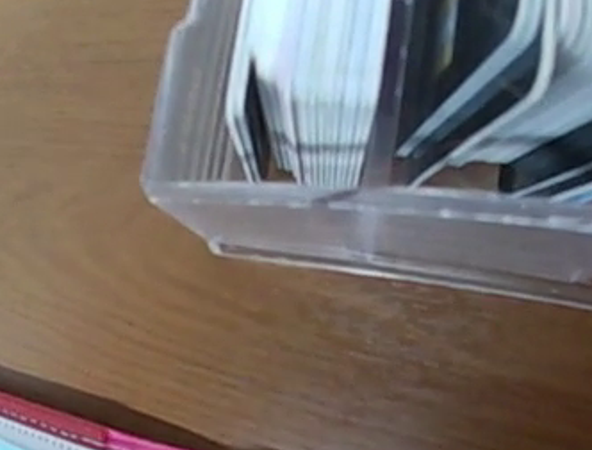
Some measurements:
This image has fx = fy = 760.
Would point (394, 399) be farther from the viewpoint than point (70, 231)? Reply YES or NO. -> NO
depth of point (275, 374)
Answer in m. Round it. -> 0.13
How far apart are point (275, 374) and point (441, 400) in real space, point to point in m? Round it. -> 0.03
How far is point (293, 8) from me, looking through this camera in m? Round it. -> 0.08
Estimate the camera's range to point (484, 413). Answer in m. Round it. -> 0.12
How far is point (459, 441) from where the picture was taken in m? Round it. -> 0.12
